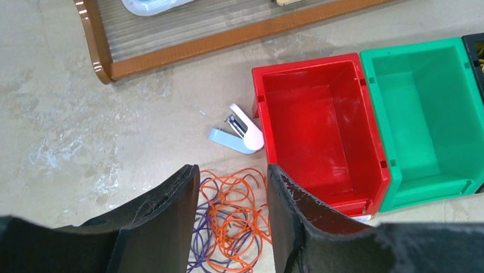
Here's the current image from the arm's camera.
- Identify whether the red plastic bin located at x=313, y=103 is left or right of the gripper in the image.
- Right
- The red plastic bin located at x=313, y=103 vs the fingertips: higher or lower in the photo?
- Higher
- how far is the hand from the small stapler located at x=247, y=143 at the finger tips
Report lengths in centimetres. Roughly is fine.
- 18 centimetres
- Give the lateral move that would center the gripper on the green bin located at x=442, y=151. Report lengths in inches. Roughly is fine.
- Right 10 inches
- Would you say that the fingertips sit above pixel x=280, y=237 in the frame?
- Yes
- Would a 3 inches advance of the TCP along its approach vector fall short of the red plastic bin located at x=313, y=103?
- Yes
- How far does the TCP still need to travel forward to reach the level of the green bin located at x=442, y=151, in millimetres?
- 123 millimetres
